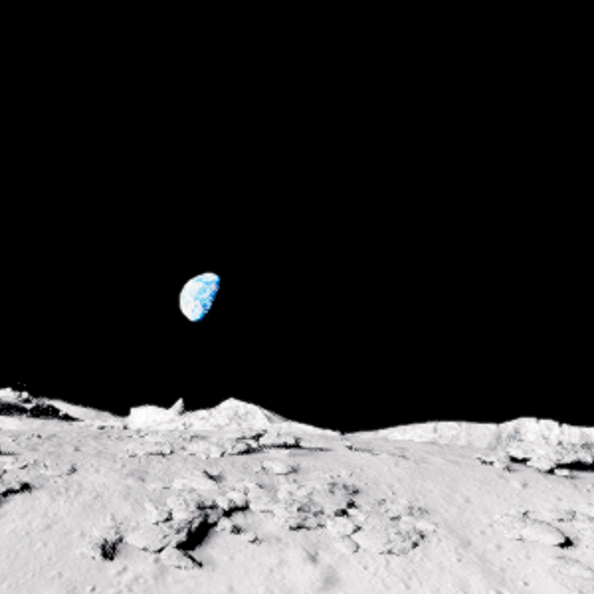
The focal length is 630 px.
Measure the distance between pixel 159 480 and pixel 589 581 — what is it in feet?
45.1

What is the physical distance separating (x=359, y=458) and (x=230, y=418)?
39.5 feet

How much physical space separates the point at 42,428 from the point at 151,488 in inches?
789

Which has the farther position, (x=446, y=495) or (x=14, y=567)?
(x=446, y=495)

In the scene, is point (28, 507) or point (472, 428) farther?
point (472, 428)

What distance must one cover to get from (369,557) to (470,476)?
7.42m

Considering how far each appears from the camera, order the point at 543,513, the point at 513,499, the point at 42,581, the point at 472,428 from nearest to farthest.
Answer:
the point at 42,581 < the point at 543,513 < the point at 513,499 < the point at 472,428

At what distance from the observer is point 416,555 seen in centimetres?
1836

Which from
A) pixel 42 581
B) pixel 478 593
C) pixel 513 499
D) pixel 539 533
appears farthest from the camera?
pixel 513 499

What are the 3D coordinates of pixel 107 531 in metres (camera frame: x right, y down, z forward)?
(-5.55, 6.85, 17.81)

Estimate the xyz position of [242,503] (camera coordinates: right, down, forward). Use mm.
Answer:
(-1903, 6783, 20466)

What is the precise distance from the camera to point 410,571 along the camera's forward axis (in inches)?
691

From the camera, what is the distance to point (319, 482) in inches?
862

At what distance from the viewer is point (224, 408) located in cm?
3707

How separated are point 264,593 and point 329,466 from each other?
9.04m

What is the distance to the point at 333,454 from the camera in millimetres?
27054

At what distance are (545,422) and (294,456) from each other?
1546 centimetres

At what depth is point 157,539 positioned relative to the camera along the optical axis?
57.5 ft

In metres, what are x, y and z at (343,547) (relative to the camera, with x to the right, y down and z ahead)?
(1.17, 7.20, 18.35)

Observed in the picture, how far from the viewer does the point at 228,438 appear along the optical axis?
27984mm

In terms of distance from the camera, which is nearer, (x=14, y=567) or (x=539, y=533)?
(x=14, y=567)

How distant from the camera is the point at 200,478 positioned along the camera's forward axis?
71.1 ft

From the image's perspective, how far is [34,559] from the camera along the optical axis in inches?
650
